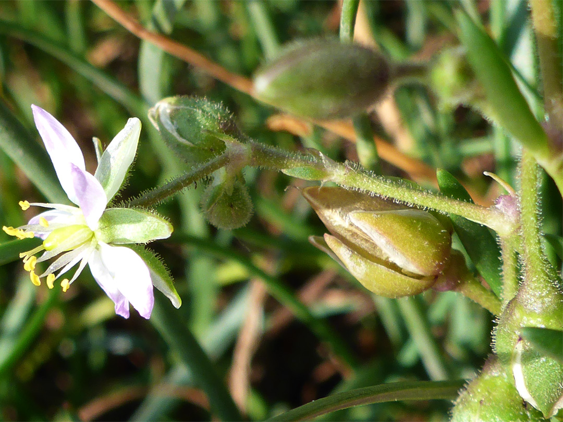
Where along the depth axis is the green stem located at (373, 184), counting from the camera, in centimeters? The depth is 3.3 centimeters.
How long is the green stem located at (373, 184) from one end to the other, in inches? It's 0.4 inches long.
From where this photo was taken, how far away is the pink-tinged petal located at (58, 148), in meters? The depth is 0.036 meters.
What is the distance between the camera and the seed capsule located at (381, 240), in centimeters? Roughly 3.4 centimeters.
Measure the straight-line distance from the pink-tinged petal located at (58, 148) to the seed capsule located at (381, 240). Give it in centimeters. Roughly 1.4 centimeters.
